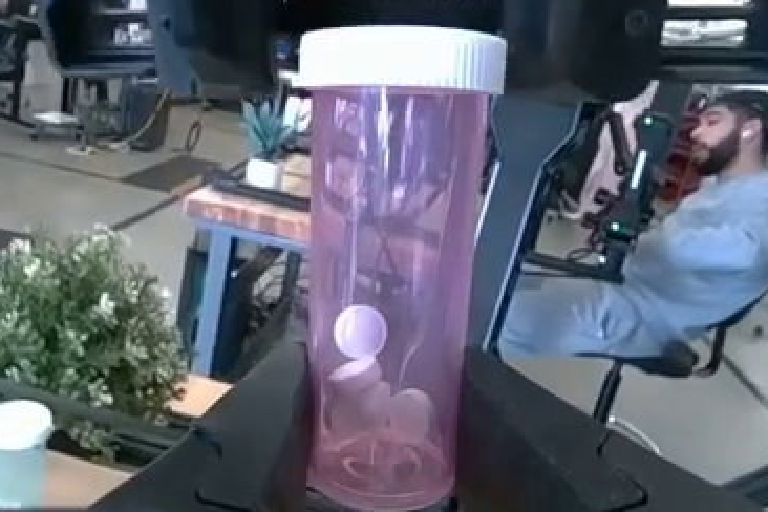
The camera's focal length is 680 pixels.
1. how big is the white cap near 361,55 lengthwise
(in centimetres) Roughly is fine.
Probably 3 cm.
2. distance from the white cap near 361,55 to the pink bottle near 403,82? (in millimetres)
Roughly 6 mm.
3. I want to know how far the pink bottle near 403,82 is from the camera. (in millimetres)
Estimated at 85 mm.
